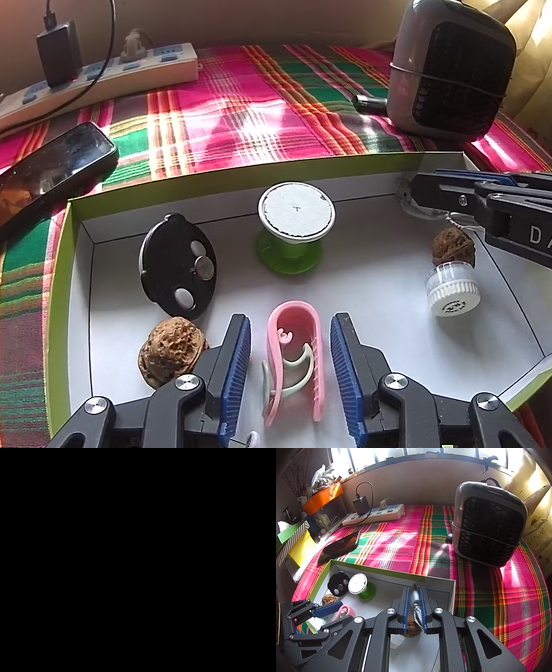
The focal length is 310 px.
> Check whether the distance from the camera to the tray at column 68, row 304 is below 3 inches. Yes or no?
No.
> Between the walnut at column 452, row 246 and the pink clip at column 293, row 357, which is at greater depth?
walnut
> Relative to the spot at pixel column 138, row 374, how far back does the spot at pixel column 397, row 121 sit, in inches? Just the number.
5.4
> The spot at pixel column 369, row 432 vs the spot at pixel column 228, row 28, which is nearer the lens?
spot at pixel column 369, row 432
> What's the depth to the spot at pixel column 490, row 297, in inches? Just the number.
5.9
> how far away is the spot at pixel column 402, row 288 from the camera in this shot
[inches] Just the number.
5.9
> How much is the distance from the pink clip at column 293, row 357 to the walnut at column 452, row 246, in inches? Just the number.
4.0
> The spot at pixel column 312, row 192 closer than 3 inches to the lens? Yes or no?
No.
